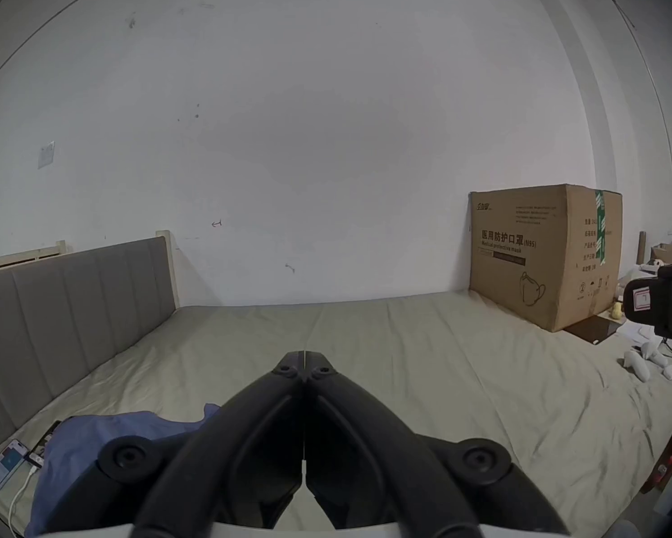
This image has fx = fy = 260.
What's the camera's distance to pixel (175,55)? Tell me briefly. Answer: 85 centimetres from the camera.
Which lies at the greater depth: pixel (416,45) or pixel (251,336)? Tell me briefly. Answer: The more distant is pixel (416,45).
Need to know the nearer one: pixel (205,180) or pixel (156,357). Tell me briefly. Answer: Closer: pixel (156,357)
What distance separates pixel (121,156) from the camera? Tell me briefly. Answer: I'd estimate 94 centimetres.
